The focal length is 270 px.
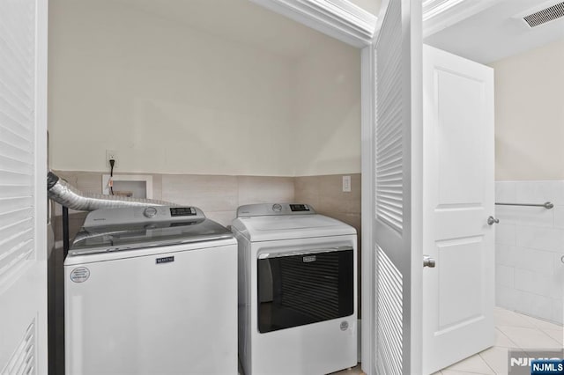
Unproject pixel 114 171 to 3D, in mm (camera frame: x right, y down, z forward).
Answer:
(-1092, -106, 1743)

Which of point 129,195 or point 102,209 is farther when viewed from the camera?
point 129,195

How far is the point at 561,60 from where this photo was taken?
2100 millimetres

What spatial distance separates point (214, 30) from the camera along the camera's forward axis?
2.05 meters

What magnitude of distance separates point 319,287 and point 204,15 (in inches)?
78.0

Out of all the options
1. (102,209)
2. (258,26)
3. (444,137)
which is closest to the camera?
(102,209)

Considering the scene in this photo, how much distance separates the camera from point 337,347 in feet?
5.39

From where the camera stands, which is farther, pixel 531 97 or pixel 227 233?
pixel 531 97

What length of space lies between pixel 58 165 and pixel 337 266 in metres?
1.78

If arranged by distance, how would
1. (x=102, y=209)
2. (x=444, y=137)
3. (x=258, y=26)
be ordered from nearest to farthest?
(x=102, y=209)
(x=444, y=137)
(x=258, y=26)

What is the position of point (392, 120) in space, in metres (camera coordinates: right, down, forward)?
(0.46, -0.28, 1.11)

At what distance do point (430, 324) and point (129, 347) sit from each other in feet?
5.37

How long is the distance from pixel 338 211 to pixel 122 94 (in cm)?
170

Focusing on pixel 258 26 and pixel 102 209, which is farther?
pixel 258 26

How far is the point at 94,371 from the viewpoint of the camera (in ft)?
3.51

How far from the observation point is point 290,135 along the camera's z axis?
8.28ft

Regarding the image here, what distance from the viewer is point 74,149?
5.37 ft

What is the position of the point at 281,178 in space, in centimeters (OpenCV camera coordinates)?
(0, -9, 246)

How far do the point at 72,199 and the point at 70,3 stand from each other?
1258 mm

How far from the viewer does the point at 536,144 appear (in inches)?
89.0

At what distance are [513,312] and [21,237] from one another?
3.32m

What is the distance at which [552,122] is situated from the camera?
7.11 feet

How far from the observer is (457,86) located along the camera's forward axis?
68.8 inches
